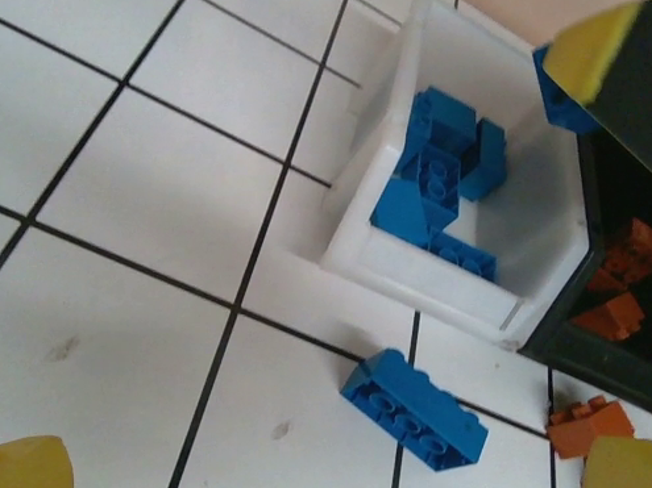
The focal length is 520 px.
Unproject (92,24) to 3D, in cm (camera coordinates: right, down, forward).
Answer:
(-13.1, -12.4, 29.7)

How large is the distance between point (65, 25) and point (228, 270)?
6.52 inches

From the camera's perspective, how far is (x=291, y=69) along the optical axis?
35.3 cm

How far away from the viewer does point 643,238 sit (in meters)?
0.336

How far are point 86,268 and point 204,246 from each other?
5.6cm

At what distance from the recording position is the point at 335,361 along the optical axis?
0.260 metres

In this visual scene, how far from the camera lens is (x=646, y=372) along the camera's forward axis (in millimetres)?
296

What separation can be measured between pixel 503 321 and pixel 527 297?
0.68 inches

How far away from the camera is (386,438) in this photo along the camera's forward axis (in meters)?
0.251

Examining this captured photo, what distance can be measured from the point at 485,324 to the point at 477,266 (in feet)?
0.140

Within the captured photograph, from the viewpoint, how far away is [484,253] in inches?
12.09

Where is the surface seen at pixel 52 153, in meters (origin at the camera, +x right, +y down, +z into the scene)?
(-0.130, -0.043, 0.247)

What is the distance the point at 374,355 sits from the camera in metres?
0.247

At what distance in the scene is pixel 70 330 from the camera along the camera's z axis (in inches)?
8.33

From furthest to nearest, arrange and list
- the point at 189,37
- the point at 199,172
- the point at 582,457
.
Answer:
the point at 189,37
the point at 582,457
the point at 199,172

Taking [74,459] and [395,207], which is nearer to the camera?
[74,459]

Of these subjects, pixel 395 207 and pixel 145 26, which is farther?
pixel 145 26

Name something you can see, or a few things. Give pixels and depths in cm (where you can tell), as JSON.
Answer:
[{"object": "held blue brick", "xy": [565, 99]}, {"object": "black container", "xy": [638, 349]}, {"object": "loose blue brick", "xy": [416, 408], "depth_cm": 23.1}]
